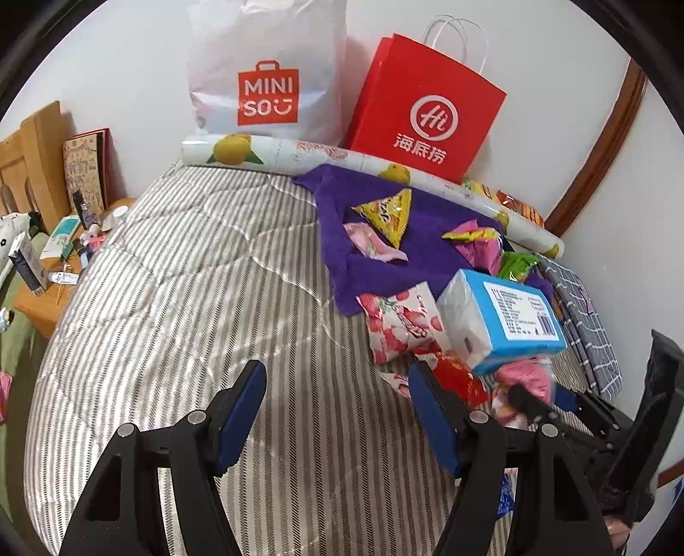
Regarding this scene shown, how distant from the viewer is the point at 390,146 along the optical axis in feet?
1.271

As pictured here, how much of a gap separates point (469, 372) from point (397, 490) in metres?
0.103

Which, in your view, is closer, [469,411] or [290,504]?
[469,411]

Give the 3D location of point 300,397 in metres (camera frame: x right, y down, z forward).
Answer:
(-0.026, 0.070, 0.173)

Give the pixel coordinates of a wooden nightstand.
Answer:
(51,300)

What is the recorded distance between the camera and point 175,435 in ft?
0.198

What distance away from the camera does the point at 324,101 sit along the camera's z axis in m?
0.301

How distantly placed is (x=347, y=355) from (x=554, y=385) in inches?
7.73

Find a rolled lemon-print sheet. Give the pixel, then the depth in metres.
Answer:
(342, 158), 0.344 metres

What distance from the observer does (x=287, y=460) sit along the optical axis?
142mm

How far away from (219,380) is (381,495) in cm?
13.8

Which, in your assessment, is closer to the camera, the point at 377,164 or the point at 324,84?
the point at 324,84

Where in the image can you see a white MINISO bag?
(265, 73)

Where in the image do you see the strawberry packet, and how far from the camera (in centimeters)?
(402, 325), 21.4 centimeters

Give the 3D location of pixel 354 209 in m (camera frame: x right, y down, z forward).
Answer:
(0.022, -0.116, 0.336)

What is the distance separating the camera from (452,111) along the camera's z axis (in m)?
0.324

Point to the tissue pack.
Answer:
(505, 317)

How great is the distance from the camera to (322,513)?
4.88 inches

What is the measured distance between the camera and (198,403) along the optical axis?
0.483 ft

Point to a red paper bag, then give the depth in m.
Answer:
[423, 107], 0.325 m

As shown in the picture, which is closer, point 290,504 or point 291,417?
point 290,504

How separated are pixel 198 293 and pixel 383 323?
159 mm

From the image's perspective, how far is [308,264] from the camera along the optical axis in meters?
0.259
